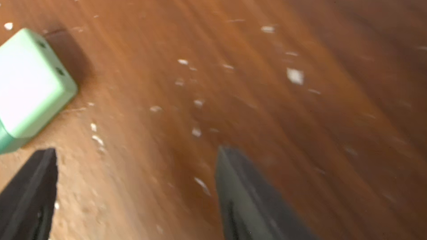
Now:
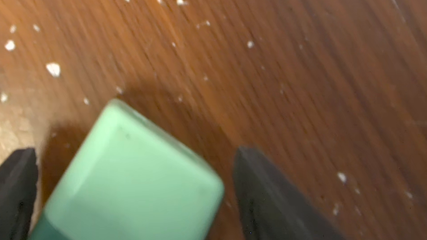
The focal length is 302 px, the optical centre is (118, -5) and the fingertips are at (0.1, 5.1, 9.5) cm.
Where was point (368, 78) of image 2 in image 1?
out of view
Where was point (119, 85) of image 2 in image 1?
[45, 28]
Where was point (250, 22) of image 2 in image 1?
out of view
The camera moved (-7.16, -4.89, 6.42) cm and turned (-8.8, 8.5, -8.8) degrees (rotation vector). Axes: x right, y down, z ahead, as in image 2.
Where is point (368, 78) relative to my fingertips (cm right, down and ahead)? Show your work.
Same point in image 1: out of view, so can't triangulate
Estimated depth ≈ 11.3 cm
Right of the camera ≈ 9.3 cm
Down from the camera ≈ 2.9 cm
From the fingertips = (right, down, depth) - fingertips = (9.3, 2.9, 11.3) - (0.1, 5.1, 9.5) = (9.2, -2.2, 1.8) cm
Would the fingertips close on that exact spot? no
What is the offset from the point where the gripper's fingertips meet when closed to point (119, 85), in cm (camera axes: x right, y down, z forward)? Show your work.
Same point in image 1: (45, 28)
Lens distortion: small
Corrected for the turn = (45, 28) rotated by (8.8, -8.5, 8.8) degrees = (-5, -34)
Parallax in x = -5 - 119 = -124 px
Pixels from centre = -5 - 118 = -123 px
Depth = (focal length × move right - pixels from centre × move ahead) / parallax = (302 × (-7.16) - (-123) × 6.42) / (-124) = (-2162.32 - (-789.66)) / (-124) = -1372.66 / (-124) = 11.1 cm
Right of the camera ≈ 0.0 cm
Down from the camera ≈ 3.1 cm
From the fingertips = (right, down, depth) - fingertips = (0.0, 3.1, 11.1) - (0.1, 5.1, 9.5) = (-0.1, -2.0, 1.6) cm
Would the fingertips close on that exact spot? no
